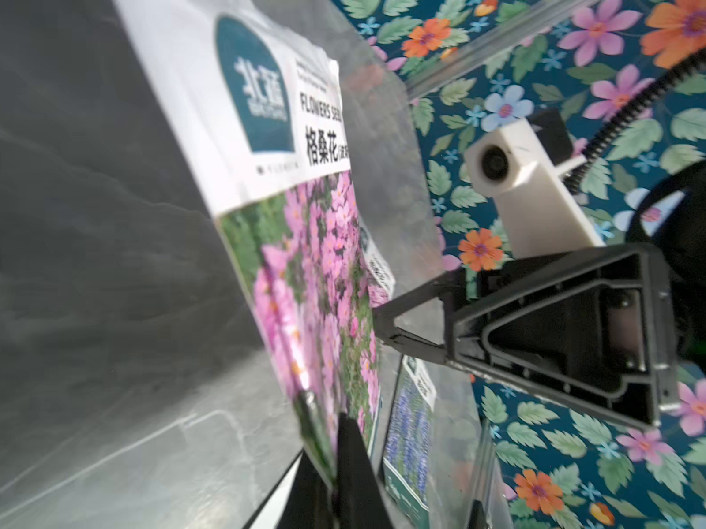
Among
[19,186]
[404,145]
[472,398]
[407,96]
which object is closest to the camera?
[19,186]

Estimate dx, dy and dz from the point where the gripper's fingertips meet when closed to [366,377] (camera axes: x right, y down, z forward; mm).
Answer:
(11, 6, 64)

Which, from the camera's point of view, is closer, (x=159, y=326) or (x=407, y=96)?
(x=159, y=326)

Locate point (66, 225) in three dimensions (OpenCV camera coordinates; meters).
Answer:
(-0.122, -0.015, 0.121)

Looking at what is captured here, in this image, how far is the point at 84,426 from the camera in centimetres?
11.4

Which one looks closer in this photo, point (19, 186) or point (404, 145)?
point (19, 186)

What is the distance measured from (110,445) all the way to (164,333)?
0.047m

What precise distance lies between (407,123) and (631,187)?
410 millimetres

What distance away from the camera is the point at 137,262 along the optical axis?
0.462 ft

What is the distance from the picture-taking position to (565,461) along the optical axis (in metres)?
0.623

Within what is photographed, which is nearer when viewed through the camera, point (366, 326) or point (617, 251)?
point (617, 251)

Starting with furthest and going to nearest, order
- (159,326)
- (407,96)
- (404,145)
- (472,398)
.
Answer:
(407,96) → (472,398) → (404,145) → (159,326)

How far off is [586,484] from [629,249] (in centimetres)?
74.7

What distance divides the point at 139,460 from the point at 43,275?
83 millimetres

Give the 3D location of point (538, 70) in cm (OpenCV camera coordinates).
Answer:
(35.2, -34.6, 58.1)

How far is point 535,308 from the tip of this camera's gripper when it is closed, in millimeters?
86

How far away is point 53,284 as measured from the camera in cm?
11.4

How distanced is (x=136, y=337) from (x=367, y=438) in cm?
12.1

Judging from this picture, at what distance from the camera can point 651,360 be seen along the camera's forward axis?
0.111 m

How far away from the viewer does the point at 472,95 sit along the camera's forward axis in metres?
0.636

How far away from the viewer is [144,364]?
0.135 metres

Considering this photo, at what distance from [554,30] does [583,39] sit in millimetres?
52

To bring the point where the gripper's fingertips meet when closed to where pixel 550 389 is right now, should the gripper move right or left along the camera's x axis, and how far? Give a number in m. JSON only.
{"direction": "right", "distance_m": 0.081}

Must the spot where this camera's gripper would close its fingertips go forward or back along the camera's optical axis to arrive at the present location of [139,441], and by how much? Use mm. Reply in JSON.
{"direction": "forward", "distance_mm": 33}

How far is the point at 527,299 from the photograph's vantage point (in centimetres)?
12.2

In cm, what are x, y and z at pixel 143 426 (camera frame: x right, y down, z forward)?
(-9.6, 6.9, 13.0)

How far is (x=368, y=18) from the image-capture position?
0.459 meters
